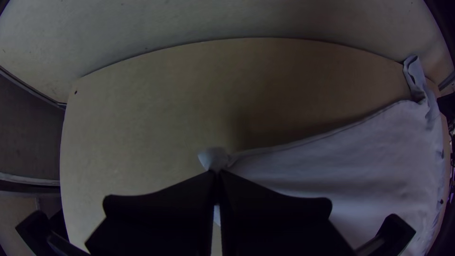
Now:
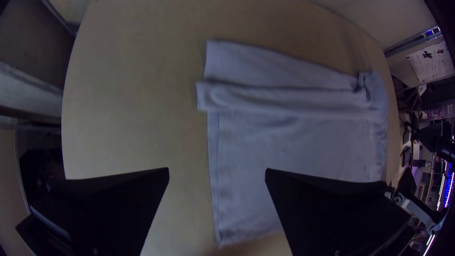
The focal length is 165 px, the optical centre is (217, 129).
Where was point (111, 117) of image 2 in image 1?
out of view
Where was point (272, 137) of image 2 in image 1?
out of view
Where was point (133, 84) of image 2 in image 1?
out of view
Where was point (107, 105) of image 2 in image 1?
out of view
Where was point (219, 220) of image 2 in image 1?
out of view
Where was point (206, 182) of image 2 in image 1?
out of view
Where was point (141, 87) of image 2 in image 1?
out of view
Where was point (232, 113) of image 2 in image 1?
out of view
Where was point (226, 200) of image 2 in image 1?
out of view
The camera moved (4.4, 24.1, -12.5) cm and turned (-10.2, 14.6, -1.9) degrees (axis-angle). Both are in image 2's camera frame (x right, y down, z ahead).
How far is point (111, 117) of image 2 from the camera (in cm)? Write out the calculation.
Same point in image 1: out of view, so can't triangulate
Depth ~ 23.7 cm
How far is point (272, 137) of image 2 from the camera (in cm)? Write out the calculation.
Same point in image 1: out of view, so can't triangulate
Depth ~ 28.1 cm
